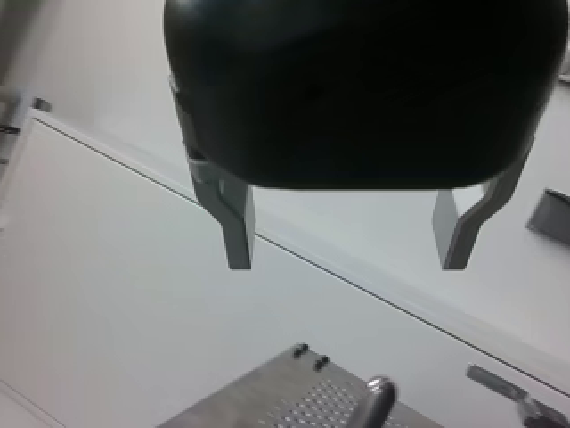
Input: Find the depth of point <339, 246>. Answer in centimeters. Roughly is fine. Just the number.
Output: 138
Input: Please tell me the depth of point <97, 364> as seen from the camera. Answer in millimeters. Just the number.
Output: 1345
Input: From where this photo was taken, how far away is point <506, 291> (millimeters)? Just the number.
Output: 1249
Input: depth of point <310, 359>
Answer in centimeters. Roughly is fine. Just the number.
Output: 66
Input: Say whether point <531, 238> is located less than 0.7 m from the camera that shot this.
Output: nope
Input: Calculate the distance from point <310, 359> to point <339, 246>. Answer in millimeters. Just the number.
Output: 733
